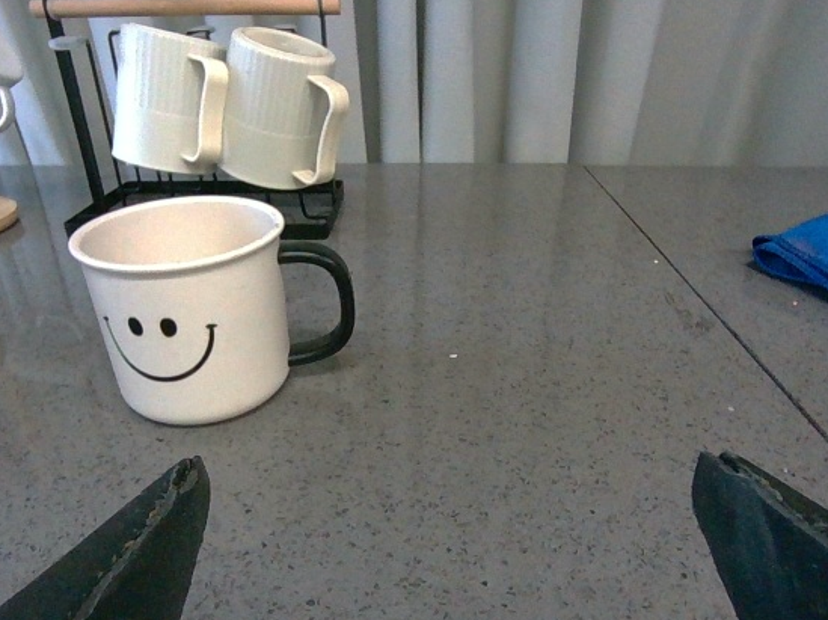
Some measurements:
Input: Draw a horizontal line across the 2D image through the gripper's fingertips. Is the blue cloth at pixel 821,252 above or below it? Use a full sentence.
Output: The blue cloth at pixel 821,252 appears above the gripper's fingertips in the 2D image.
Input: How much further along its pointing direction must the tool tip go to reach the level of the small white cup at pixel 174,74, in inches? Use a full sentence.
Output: The forward distance from the fingertips along the gripper's pointing direction to the small white cup at pixel 174,74 is 15.3 in.
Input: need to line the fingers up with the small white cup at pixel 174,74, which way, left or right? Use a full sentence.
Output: The small white cup at pixel 174,74 lies to the gripper's left.
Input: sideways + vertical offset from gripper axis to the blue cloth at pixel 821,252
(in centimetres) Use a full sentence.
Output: To line the gripper up with the blue cloth at pixel 821,252 in its own frame, it should move 28.3 cm to the right and 8.2 cm down.
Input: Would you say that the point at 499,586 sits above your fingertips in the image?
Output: No.
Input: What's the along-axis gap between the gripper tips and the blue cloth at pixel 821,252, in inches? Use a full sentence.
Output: Counting only the direction the gripper points, the blue cloth at pixel 821,252 is ahead of the jaw tips by 11.7 in.
